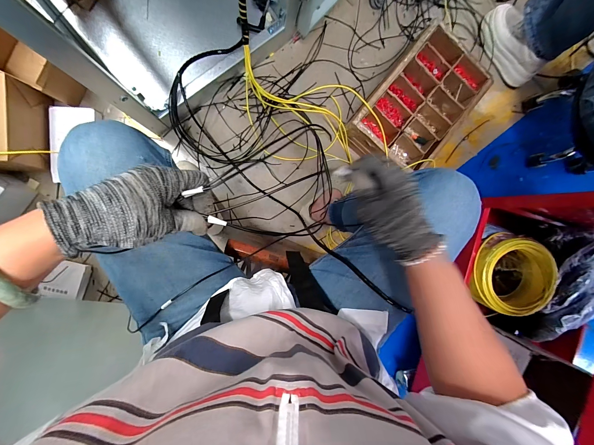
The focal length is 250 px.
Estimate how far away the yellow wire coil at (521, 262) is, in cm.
65.1
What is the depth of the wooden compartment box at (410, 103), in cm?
74.2
